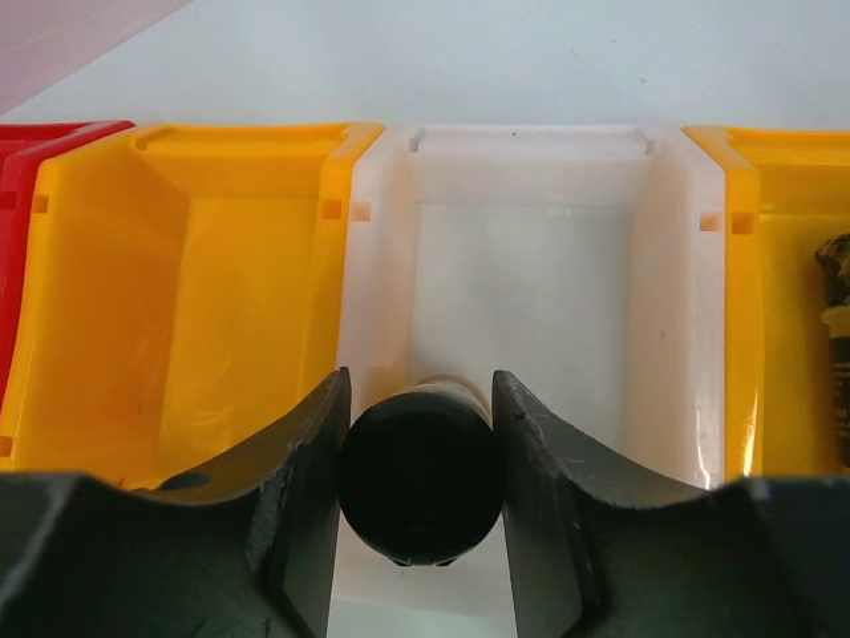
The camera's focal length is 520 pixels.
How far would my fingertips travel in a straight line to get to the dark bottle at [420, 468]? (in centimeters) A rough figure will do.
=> 4 centimeters
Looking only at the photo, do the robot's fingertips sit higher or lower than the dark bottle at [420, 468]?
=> higher
